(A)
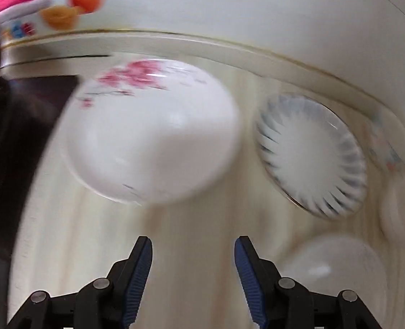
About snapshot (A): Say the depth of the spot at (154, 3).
27.2 centimeters
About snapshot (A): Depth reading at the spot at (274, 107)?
31.6 centimeters
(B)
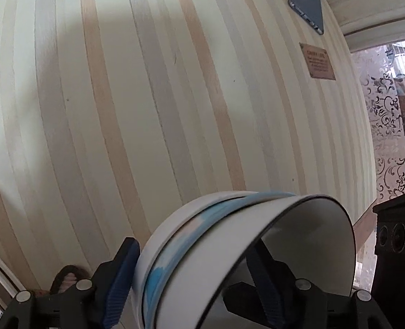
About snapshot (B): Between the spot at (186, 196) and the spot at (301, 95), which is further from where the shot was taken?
the spot at (301, 95)
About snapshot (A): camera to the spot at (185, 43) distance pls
32.4 centimeters
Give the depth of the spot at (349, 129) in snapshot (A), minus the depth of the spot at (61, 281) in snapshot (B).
22.0 centimeters
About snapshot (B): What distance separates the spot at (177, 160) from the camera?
15.7 centimeters
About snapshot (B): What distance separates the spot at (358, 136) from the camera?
30.0 centimeters
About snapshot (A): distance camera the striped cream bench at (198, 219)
22.6 centimeters
